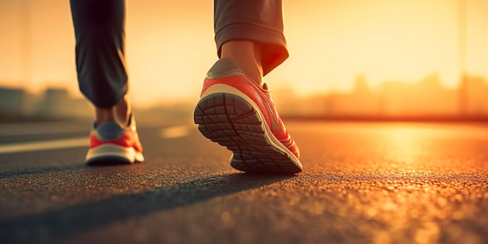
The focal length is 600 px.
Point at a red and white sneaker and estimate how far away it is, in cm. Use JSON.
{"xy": [245, 122], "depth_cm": 100.6}
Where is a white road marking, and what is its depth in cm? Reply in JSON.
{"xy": [175, 132], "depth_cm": 362.1}
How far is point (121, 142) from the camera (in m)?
1.414
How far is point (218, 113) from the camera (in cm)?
100.7
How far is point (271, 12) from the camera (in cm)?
110.0
